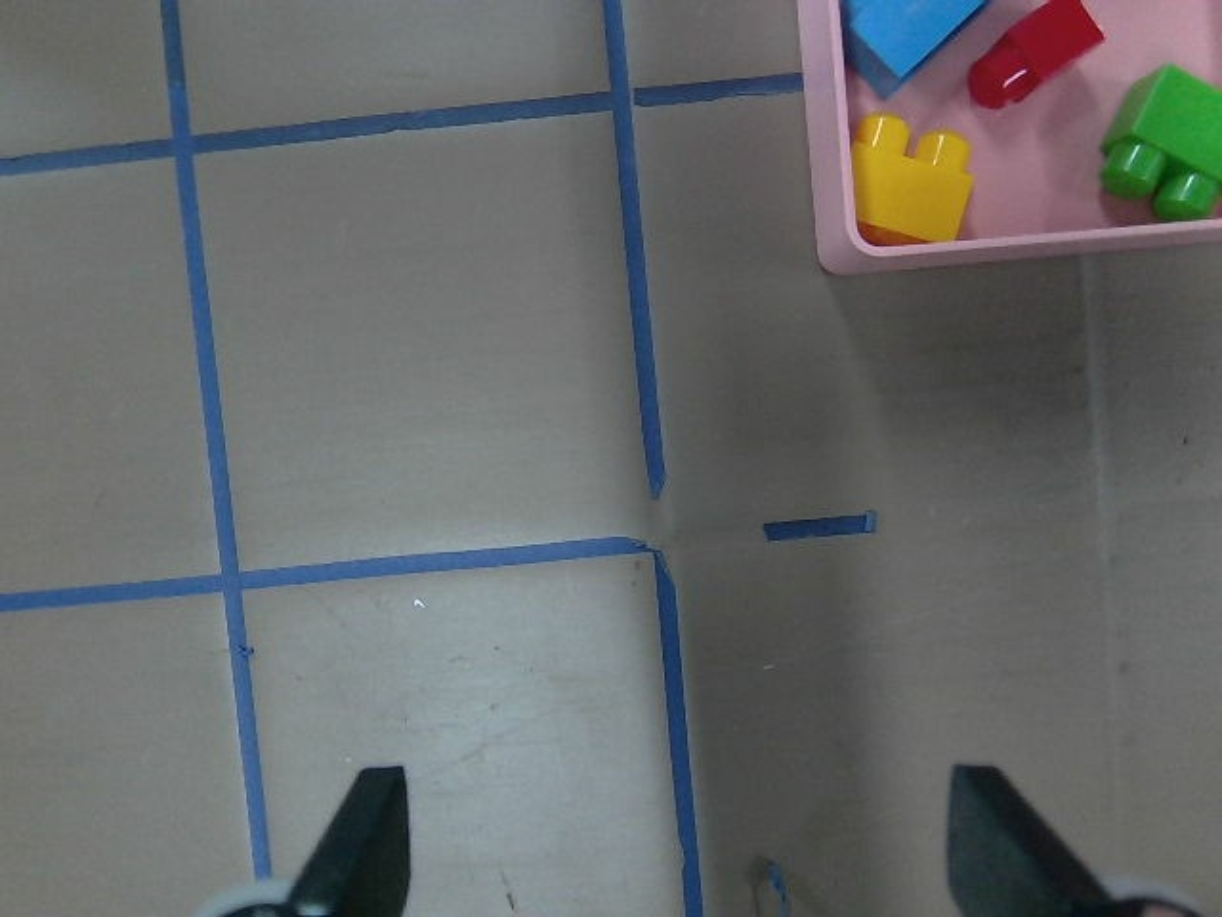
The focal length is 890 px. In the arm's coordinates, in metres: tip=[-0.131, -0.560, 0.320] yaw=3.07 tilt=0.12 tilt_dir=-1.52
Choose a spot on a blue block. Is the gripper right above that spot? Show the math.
Blue block: at (892, 37)
Going straight down, the gripper lands at: (652, 568)
Gap right in the picture: about 0.121 m
Gap up in the picture: about 0.264 m
Picture right, in the arm's axes = (cos(yaw), sin(yaw)) = (cos(3.07), sin(3.07)) = (-0.997, 0.072)
Picture up, in the arm's axes = (-sin(yaw), cos(yaw)) = (-0.072, -0.997)
Move = gap right * picture right + gap up * picture up = 0.121 * (-0.997, 0.072) + 0.264 * (-0.072, -0.997) = (-0.140, -0.254) m
Goal = tip + move = (-0.131, -0.560) + (-0.140, -0.254) = (-0.271, -0.814) m
Distance to move = sqrt((-0.140)^2 + (-0.254)^2) = 0.290 m
Lined up (within 0.02 m)? 0.290 >= 0.02, so no
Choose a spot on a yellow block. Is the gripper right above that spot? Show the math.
Yellow block: at (909, 195)
Going straight down, the gripper lands at: (652, 568)
Gap right in the picture: about 0.130 m
Gap up in the picture: about 0.188 m
Picture right, in the arm's axes = (cos(yaw), sin(yaw)) = (cos(3.07), sin(3.07)) = (-0.997, 0.072)
Picture up, in the arm's axes = (-sin(yaw), cos(yaw)) = (-0.072, -0.997)
Move = gap right * picture right + gap up * picture up = 0.130 * (-0.997, 0.072) + 0.188 * (-0.072, -0.997) = (-0.143, -0.178) m
Goal = tip + move = (-0.131, -0.560) + (-0.143, -0.178) = (-0.274, -0.738) m
Distance to move = sqrt((-0.143)^2 + (-0.178)^2) = 0.228 m
Lined up (within 0.02 m)? 0.228 >= 0.02, so no
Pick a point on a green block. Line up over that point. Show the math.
Green block: at (1165, 134)
Going straight down, the gripper lands at: (652, 568)
Gap right in the picture: about 0.256 m
Gap up in the picture: about 0.215 m
Picture right, in the arm's axes = (cos(yaw), sin(yaw)) = (cos(3.07), sin(3.07)) = (-0.997, 0.072)
Picture up, in the arm's axes = (-sin(yaw), cos(yaw)) = (-0.072, -0.997)
Move = gap right * picture right + gap up * picture up = 0.256 * (-0.997, 0.072) + 0.215 * (-0.072, -0.997) = (-0.271, -0.196) m
Goal = tip + move = (-0.131, -0.560) + (-0.271, -0.196) = (-0.402, -0.756) m
Distance to move = sqrt((-0.271)^2 + (-0.196)^2) = 0.334 m
Lined up already (within 0.02 m)? 0.334 >= 0.02, so no
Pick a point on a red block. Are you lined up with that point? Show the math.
Red block: at (1054, 33)
Going straight down, the gripper lands at: (652, 568)
Gap right in the picture: about 0.202 m
Gap up in the picture: about 0.265 m
Picture right, in the arm's axes = (cos(yaw), sin(yaw)) = (cos(3.07), sin(3.07)) = (-0.997, 0.072)
Picture up, in the arm's axes = (-sin(yaw), cos(yaw)) = (-0.072, -0.997)
Move = gap right * picture right + gap up * picture up = 0.202 * (-0.997, 0.072) + 0.265 * (-0.072, -0.997) = (-0.220, -0.250) m
Goal = tip + move = (-0.131, -0.560) + (-0.220, -0.250) = (-0.351, -0.810) m
Distance to move = sqrt((-0.220)^2 + (-0.250)^2) = 0.333 m
Lined up (within 0.02 m)? 0.333 >= 0.02, so no
